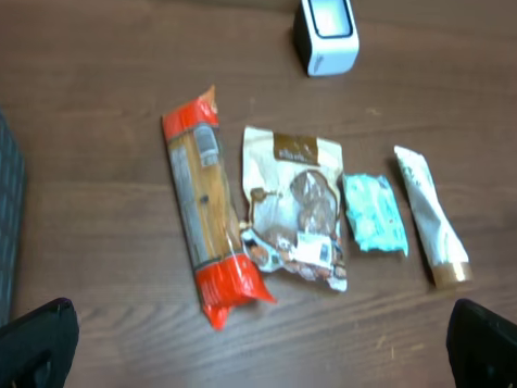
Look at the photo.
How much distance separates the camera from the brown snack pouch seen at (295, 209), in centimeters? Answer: 47.7 cm
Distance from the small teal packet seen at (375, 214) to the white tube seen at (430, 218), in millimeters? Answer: 80 mm
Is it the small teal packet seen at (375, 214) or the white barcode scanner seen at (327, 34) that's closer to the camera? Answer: the small teal packet
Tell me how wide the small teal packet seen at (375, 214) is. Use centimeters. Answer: 7.9 cm
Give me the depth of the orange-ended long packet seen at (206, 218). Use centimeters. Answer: 42.0 cm
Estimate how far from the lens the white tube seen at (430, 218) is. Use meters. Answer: 0.494 m
